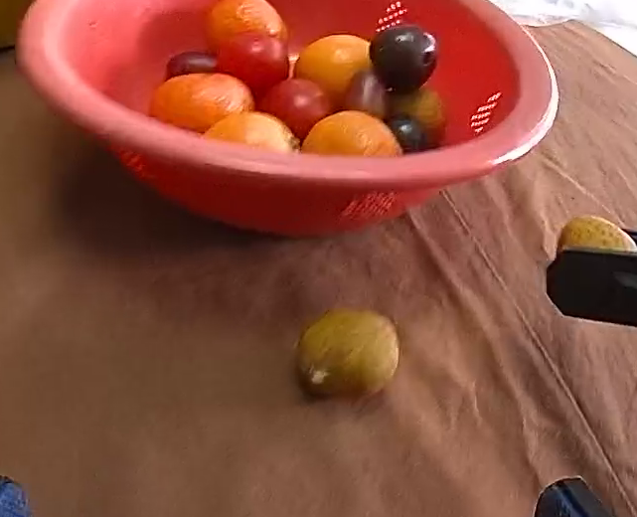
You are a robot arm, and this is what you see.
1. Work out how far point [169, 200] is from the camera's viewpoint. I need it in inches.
8.6
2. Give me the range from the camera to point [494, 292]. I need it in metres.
0.215
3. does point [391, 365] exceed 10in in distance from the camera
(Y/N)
N
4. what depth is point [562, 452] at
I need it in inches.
6.8
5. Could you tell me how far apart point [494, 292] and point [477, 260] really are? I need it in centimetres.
1.5
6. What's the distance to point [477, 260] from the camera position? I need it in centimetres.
22.4
